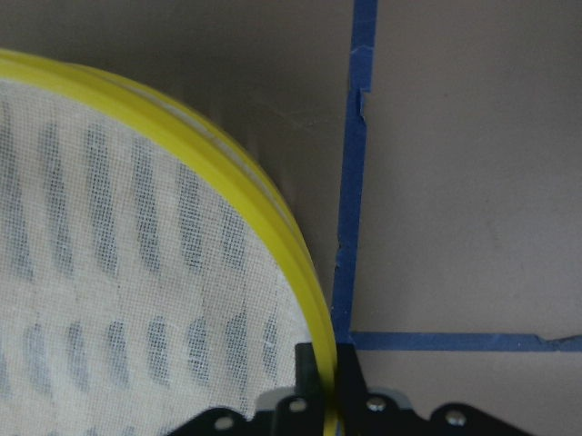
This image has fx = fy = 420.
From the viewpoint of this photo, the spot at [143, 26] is 6.7 in away.
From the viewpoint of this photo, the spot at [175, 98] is 7.0 in away.
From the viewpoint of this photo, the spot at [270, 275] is 6.2 in away.
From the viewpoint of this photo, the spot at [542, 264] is 8.1 in away.
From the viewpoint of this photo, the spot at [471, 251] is 8.0 in away.
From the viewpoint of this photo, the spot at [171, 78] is 7.0 in away.
